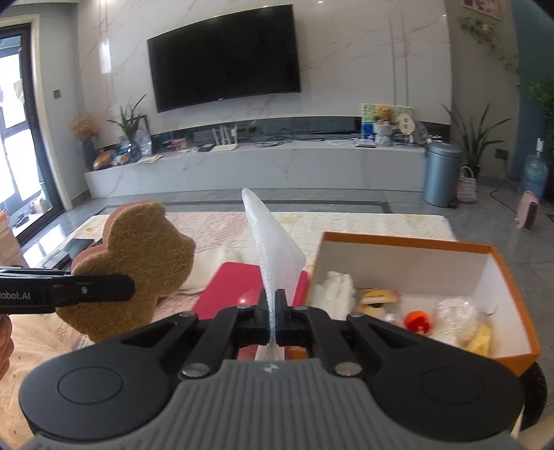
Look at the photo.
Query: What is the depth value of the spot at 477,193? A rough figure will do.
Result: 157 centimeters.
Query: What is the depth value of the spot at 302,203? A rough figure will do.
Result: 166 centimeters.
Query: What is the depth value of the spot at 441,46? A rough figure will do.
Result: 122 centimeters.
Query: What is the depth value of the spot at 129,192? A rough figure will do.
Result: 214 centimeters.
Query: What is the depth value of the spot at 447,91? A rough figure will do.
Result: 140 centimeters.
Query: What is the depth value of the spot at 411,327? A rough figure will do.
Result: 30 centimeters.
